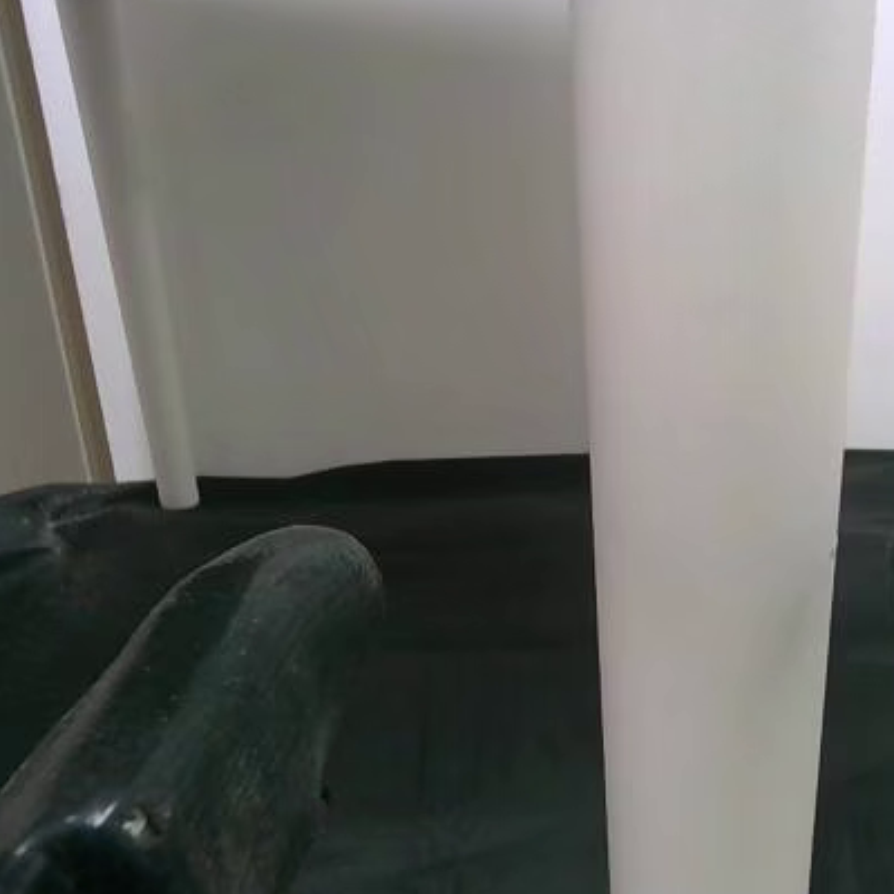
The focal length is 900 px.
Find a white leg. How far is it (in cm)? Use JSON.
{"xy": [723, 50], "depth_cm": 9.4}
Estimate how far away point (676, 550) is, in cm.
11.2
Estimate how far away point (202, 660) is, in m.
0.067
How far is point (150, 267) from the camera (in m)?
0.600
